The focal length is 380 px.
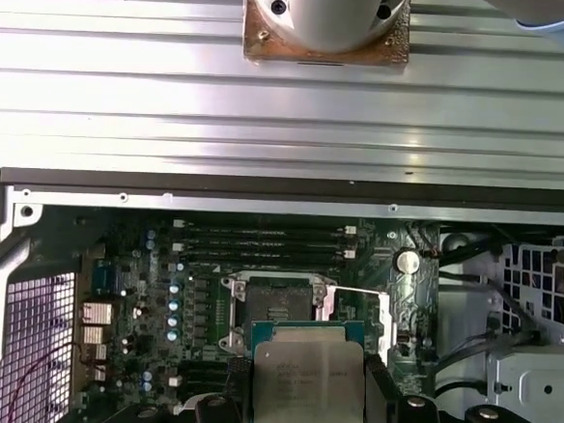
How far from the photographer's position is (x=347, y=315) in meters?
0.339

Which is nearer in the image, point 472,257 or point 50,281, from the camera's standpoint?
point 50,281

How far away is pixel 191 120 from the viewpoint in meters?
0.371

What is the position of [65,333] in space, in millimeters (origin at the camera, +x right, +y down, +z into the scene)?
(-167, 94, 292)

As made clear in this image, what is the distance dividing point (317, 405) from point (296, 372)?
1.5 cm

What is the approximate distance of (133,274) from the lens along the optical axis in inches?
13.42

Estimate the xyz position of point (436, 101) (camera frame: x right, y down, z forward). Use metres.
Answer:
(0.149, -0.106, 0.372)

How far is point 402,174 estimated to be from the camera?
0.368 metres

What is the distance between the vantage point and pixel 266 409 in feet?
0.477

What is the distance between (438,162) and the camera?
369mm

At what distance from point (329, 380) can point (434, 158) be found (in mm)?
282

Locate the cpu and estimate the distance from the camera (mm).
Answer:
[308, 382], 146 mm

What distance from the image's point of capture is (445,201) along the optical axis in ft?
0.639

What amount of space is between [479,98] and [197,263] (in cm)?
31.1

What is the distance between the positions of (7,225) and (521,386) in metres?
0.331

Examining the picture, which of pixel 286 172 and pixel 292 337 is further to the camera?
pixel 286 172

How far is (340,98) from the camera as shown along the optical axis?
37.2cm
